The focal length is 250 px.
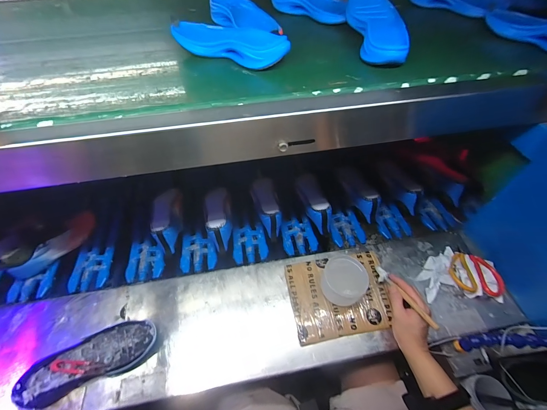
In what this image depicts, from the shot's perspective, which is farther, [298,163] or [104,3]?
[298,163]

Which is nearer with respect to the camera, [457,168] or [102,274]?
[102,274]

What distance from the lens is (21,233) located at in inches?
24.36

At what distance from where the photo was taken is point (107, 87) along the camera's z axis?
422mm

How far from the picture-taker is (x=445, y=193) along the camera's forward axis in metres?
0.81

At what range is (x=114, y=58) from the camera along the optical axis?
1.622ft

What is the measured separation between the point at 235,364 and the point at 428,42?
0.99 metres

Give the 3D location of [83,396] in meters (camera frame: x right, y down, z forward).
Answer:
(-0.365, 0.368, 0.485)

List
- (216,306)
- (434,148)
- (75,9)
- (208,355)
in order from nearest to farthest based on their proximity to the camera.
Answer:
(208,355) → (216,306) → (75,9) → (434,148)

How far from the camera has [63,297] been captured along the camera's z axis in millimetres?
609

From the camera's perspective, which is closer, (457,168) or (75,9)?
(75,9)

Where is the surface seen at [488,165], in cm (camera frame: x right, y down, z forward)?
(55.3, -10.1, 65.2)

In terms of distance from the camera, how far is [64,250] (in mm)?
693

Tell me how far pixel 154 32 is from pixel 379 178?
2.455ft

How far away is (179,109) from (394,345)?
0.61 metres

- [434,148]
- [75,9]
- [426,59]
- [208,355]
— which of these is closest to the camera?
[208,355]

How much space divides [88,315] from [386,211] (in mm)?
834

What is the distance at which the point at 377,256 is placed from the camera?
2.152ft

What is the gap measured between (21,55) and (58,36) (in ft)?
0.33

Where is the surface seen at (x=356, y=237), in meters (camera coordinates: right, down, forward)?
(0.243, 0.097, 0.743)

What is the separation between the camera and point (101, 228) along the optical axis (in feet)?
2.56

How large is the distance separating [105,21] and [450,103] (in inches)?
37.23

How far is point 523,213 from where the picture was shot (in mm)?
589
